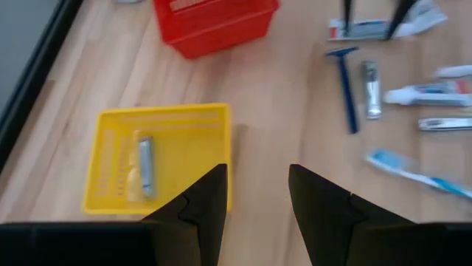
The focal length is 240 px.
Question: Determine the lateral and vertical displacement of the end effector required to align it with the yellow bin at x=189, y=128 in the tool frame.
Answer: 72 millimeters to the left and 40 millimeters down

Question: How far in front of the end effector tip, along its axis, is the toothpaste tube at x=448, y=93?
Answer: roughly 187 millimeters

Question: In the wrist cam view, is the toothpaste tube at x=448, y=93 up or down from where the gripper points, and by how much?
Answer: 6 millimeters up

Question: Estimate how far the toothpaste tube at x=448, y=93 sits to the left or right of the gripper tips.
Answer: 240 millimeters to the right

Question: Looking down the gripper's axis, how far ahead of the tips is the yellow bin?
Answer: roughly 190 millimeters

